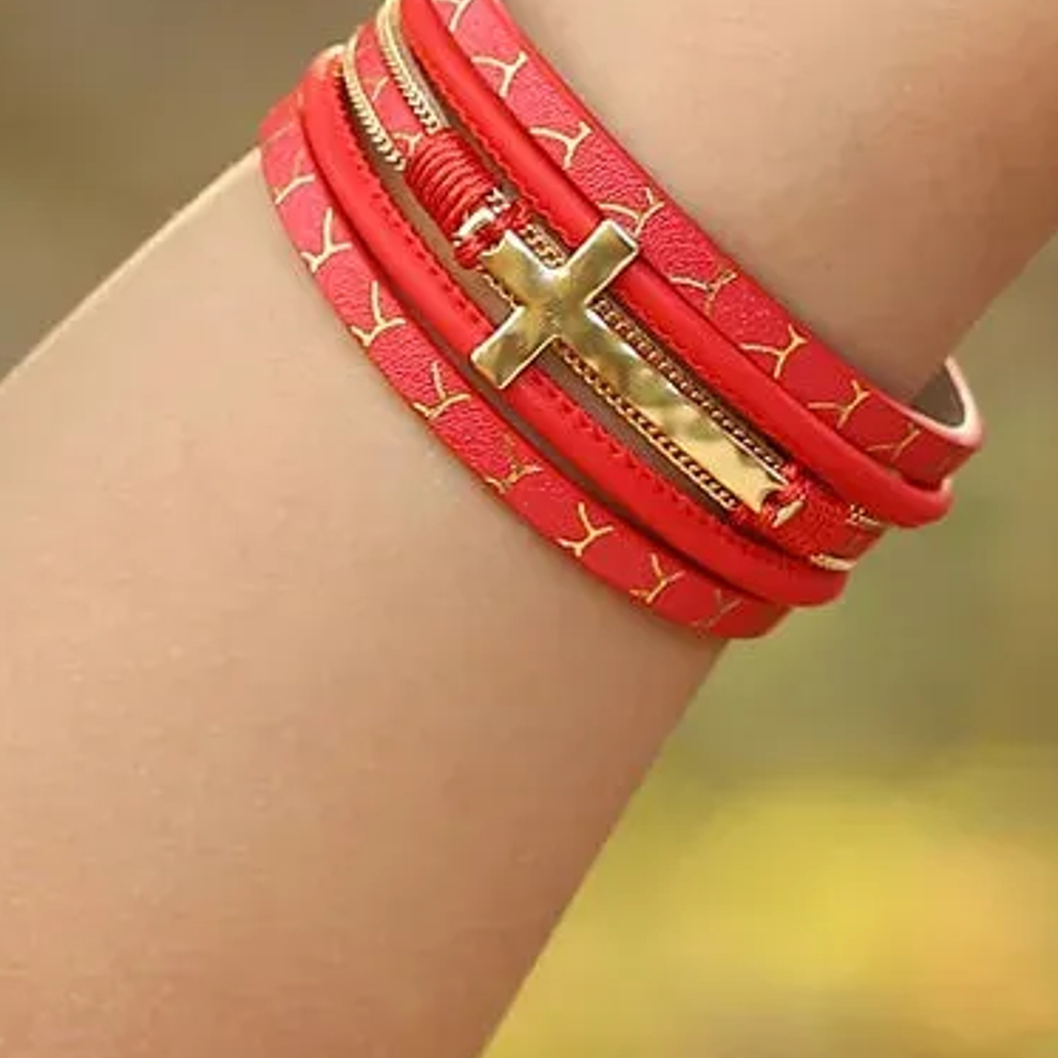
End to end, the bracelet at (582, 319) spans about 0.063 metres.
The scene depth at the bracelet at (582, 319) is 0.496 metres.
Relative to the camera, the red leather bracelet at (648, 214) sits at a depth of 0.497 metres.
The camera sees the cross charm at (551, 302) at a depth of 0.496 metres.
